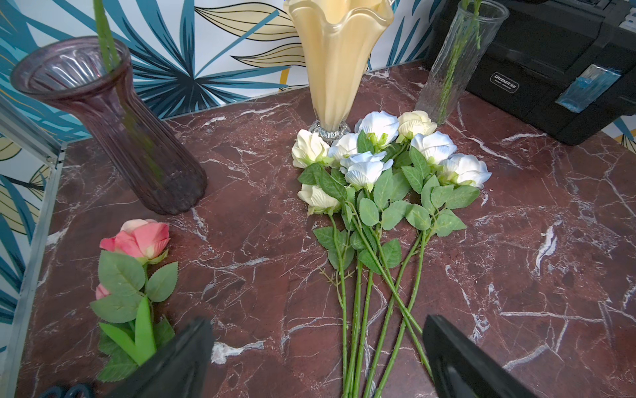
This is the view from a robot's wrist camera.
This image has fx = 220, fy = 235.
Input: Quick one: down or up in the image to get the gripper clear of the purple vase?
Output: down
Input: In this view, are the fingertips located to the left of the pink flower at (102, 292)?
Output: No.
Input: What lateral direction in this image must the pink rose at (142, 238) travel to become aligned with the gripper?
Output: right
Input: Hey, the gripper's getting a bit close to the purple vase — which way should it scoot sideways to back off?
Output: right
